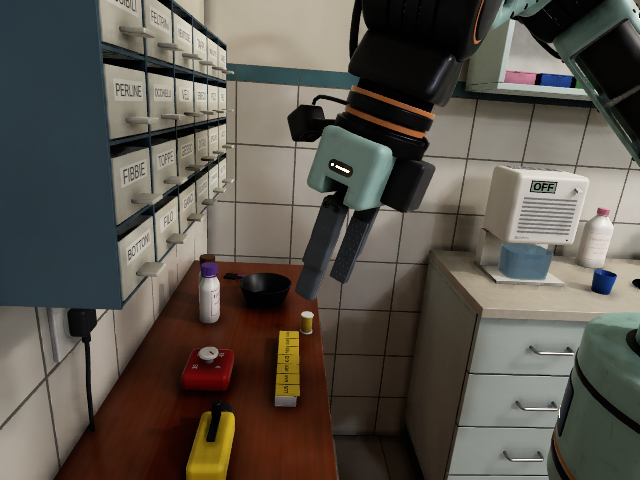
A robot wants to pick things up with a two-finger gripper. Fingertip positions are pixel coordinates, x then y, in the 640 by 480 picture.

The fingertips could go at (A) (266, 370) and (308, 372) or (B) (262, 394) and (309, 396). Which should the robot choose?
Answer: A

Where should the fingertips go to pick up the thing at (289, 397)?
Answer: [[271, 367], [303, 367]]

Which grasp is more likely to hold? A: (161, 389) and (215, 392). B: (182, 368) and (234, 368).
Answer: B

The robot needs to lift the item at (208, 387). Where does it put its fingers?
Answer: [[183, 366], [234, 367]]

